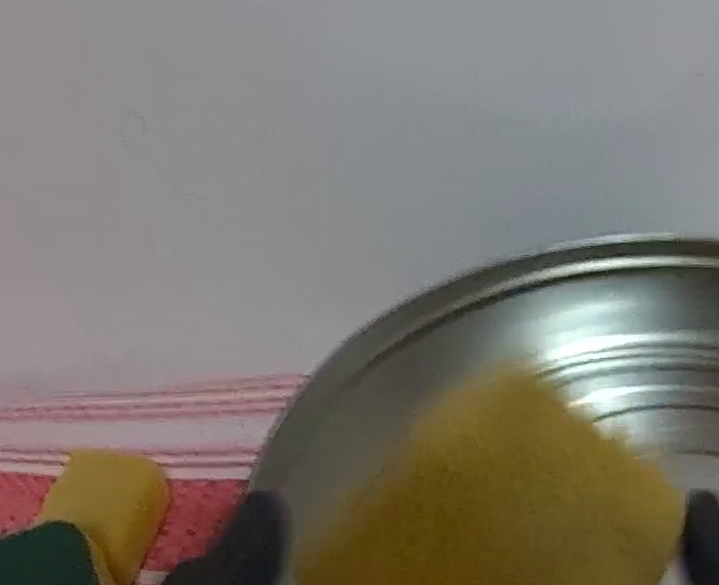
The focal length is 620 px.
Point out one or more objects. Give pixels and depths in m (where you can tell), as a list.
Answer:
- steel bowl [394,354]
- metal bowl [699,295]: 0.215 m
- yellow sponge [117,500]: 0.235 m

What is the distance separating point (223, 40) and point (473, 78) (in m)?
0.105

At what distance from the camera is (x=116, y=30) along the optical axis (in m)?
0.243

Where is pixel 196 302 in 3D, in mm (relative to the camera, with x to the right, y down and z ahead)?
(-84, 4, 308)

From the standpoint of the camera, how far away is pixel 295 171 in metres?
0.268

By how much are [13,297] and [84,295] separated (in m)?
0.053

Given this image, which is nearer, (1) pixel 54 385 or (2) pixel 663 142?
(2) pixel 663 142

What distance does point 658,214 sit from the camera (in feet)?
0.805

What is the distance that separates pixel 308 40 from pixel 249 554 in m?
0.203

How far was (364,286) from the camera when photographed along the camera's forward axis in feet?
0.948

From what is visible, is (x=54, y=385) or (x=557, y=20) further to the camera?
(x=54, y=385)

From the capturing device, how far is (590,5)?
212mm

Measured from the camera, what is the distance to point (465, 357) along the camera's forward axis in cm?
21.9

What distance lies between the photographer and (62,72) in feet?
0.835

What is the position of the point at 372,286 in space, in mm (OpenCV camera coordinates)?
(6, -3, 289)

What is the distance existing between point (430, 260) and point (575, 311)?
76 mm

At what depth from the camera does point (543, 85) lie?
0.761 ft
